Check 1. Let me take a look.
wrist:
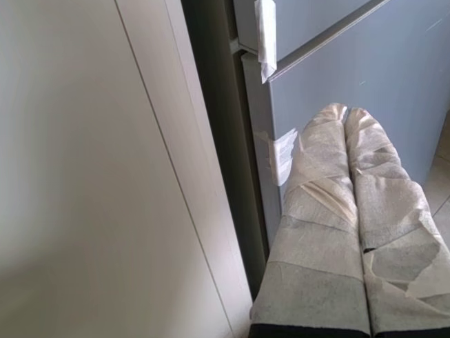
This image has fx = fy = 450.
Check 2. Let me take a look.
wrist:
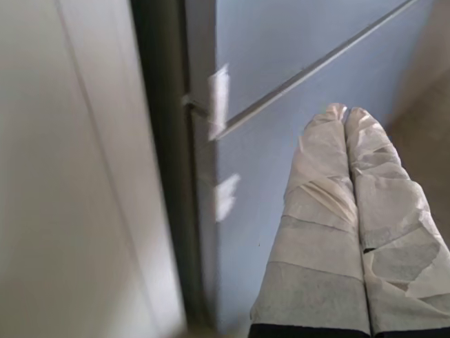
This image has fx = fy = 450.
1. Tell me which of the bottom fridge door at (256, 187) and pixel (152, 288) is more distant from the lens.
Comparing pixel (152, 288) and the bottom fridge door at (256, 187), the more distant object is pixel (152, 288).
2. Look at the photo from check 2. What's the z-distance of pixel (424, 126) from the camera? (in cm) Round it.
Relative to the camera, pixel (424, 126) sits at a depth of 170 cm.
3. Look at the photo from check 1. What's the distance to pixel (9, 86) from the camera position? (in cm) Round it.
Measured from the camera, pixel (9, 86) is 41 cm away.
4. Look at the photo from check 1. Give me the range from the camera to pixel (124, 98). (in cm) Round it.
The photo places pixel (124, 98) at a depth of 50 cm.
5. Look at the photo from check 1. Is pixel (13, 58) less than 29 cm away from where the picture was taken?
No
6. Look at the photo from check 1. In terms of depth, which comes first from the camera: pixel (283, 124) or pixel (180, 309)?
Between pixel (180, 309) and pixel (283, 124), the nearer to the camera turns out to be pixel (283, 124).
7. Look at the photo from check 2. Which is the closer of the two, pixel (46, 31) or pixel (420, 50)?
Between pixel (46, 31) and pixel (420, 50), the one more in the foreground is pixel (46, 31).
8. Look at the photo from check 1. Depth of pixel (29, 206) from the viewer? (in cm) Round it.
Pixel (29, 206) is at a depth of 50 cm.
